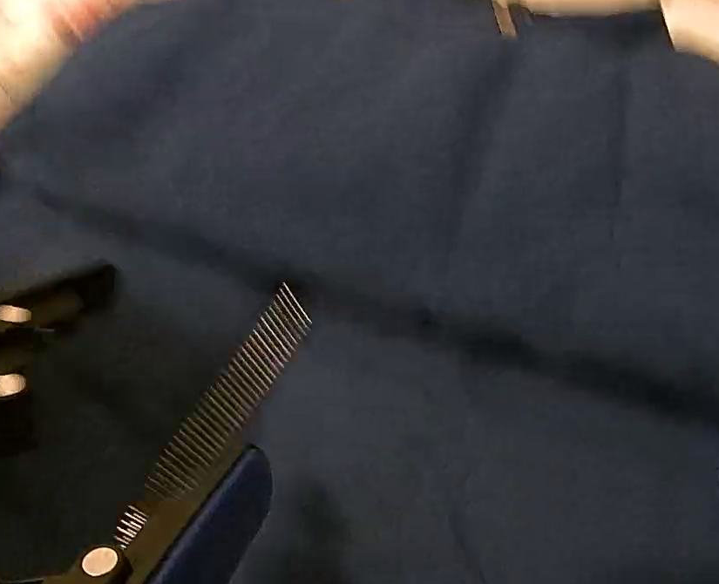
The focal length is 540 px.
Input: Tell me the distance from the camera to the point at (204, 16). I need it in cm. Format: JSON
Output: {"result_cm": 23.5}
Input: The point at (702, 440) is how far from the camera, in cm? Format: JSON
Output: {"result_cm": 11.5}
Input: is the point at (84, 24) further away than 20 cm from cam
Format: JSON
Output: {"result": true}
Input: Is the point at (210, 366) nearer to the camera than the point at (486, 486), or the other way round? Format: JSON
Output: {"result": "point at (486, 486)"}
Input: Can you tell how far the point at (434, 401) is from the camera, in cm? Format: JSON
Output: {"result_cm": 13.6}
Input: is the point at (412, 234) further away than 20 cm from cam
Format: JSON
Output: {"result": false}
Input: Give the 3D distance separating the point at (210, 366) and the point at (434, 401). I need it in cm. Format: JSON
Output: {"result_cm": 6.7}
